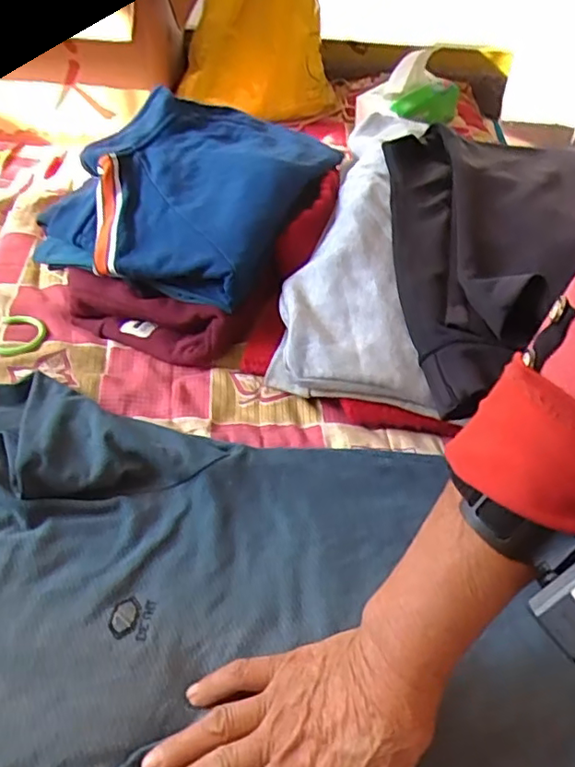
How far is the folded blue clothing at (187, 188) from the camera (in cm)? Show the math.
Edges: (35, 259), (341, 153)
True span ≈ 35.4 cm
Span in pixels = √((341 − 35)² + (259 − 153)²) = 324 px
Focal length ≈ 600 px
Distance from the camera = focal length × true span ÷ span in pixels = 600 × 35.4 ÷ 324 = 65.6 cm
